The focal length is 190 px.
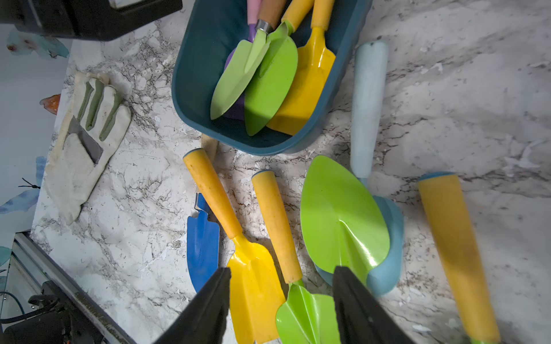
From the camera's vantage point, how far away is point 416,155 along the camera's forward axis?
0.17 meters

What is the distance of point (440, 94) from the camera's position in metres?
0.16

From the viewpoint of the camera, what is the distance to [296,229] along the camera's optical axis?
203mm

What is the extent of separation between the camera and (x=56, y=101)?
0.48 meters

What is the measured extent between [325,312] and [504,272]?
0.13 meters

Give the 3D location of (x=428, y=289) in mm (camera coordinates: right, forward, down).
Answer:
(123, 157, 90)

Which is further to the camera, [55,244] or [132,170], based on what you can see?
[55,244]

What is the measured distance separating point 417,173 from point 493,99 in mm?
74

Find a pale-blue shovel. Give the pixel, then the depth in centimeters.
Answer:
(368, 106), 15.5 centimeters

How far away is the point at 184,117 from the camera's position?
0.602 feet

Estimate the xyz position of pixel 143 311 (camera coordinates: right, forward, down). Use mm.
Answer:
(-196, 283, 193)

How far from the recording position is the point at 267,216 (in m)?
0.19

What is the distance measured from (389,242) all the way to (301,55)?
179 millimetres

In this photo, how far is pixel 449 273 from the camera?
0.14 metres

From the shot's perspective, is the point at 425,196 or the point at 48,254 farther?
the point at 48,254

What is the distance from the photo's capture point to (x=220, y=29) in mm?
212

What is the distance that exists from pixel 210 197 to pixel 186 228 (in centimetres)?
8.6
